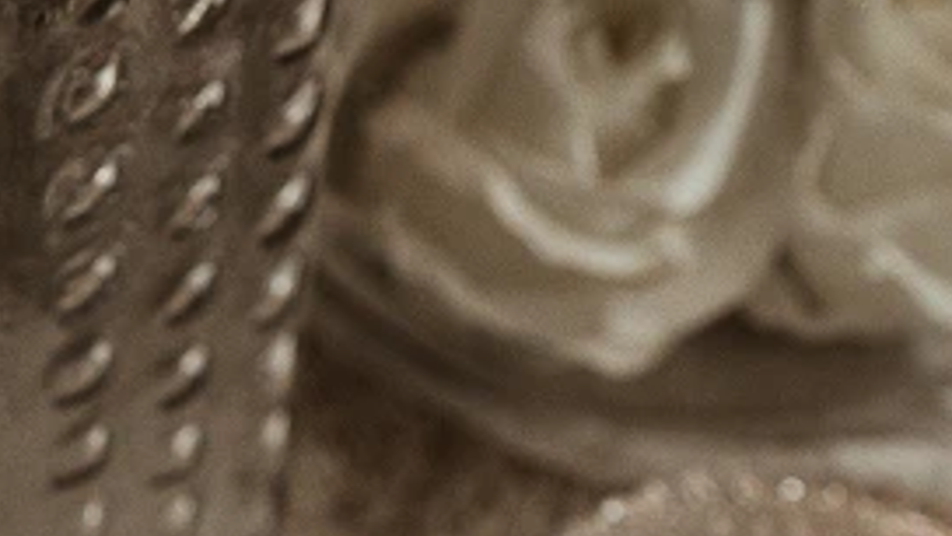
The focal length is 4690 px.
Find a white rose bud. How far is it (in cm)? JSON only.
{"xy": [575, 134], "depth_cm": 55.6}
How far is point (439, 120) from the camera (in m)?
0.566
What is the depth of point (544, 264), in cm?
56.8
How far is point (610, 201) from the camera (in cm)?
55.7
